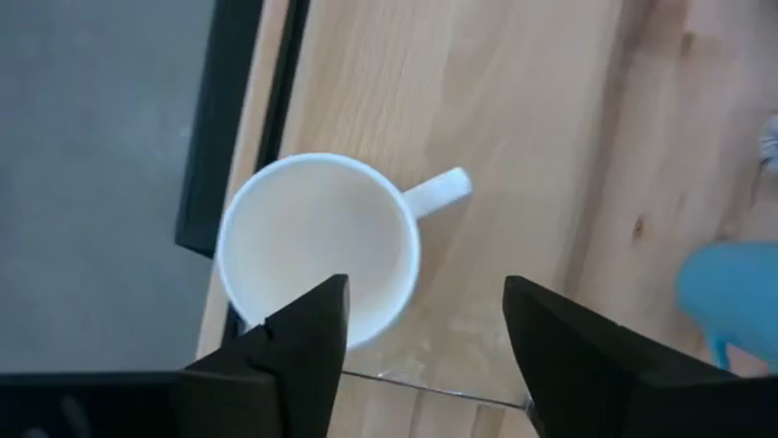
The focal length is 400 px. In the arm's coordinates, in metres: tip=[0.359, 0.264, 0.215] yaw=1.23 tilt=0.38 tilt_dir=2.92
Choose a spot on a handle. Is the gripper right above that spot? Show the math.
Handle: at (439, 192)
Spot straight below the gripper: (420, 257)
Error right in the image ≈ 0.008 m
Error up in the image ≈ 0.035 m
Image right, in the arm's axes = (cos(yaw), sin(yaw)) = (cos(1.23), sin(1.23)) = (0.334, 0.942)
Image up, in the arm's axes = (-sin(yaw), cos(yaw)) = (-0.942, 0.334)
Move = error right * image right + error up * image up = 0.008 * (0.334, 0.942) + 0.035 * (-0.942, 0.334) = (-0.030, 0.019) m
Goal = tip + move = (0.359, 0.264) + (-0.030, 0.019) = (0.329, 0.283) m
Length of the move = sqrt((-0.030)^2 + 0.019^2) = 0.036 m
Lined up (within 0.02 m)? 0.036 >= 0.02, so no
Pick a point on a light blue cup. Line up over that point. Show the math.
Light blue cup: at (727, 275)
Spot straight below the gripper: (420, 257)
Error right in the image ≈ 0.206 m
Error up in the image ≈ -0.014 m
Image right, in the arm's axes = (cos(yaw), sin(yaw)) = (cos(1.23), sin(1.23)) = (0.334, 0.942)
Image up, in the arm's axes = (-sin(yaw), cos(yaw)) = (-0.942, 0.334)
Move = error right * image right + error up * image up = 0.206 * (0.334, 0.942) + (-0.014) * (-0.942, 0.334) = (0.082, 0.189) m
Goal = tip + move = (0.359, 0.264) + (0.082, 0.189) = (0.441, 0.453) m
Length of the move = sqrt(0.082^2 + 0.189^2) = 0.206 m
Already lined up (within 0.02 m)? 0.206 >= 0.02, so no
